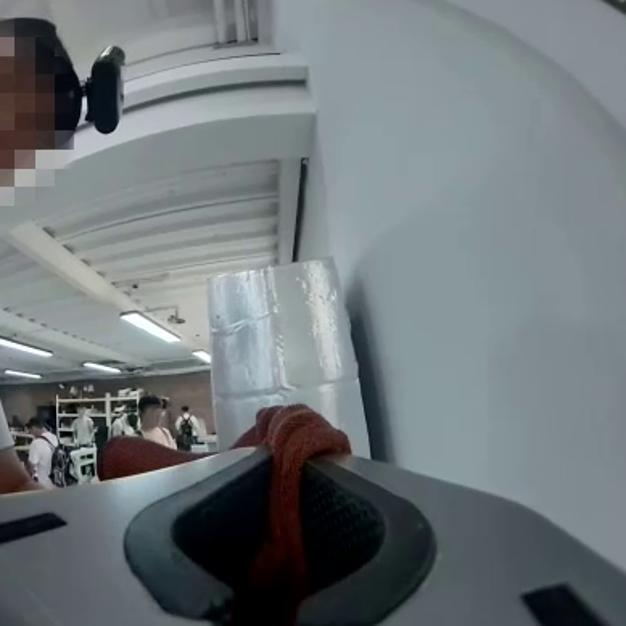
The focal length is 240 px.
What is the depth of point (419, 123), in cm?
30.1
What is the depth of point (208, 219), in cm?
170.8
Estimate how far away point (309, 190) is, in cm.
115.8
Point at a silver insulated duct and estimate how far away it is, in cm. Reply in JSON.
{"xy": [275, 345], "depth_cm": 58.4}
